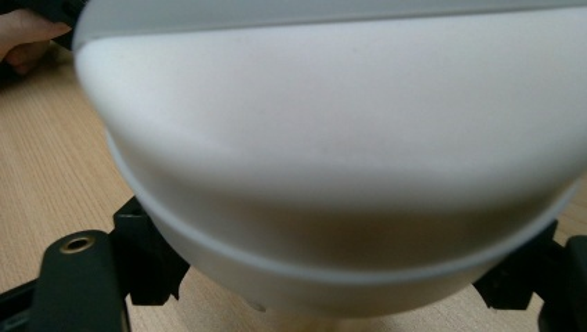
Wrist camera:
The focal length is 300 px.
Estimate the camera's range to the surface at (74, 188).
17.3 centimeters
checking depth order, the surface at (490, 293) or the surface at (75, 107) nearer the camera?
the surface at (490, 293)
Tell me how far into the scene the surface at (575, 227) sits, measured from the camera.
14.3 centimeters
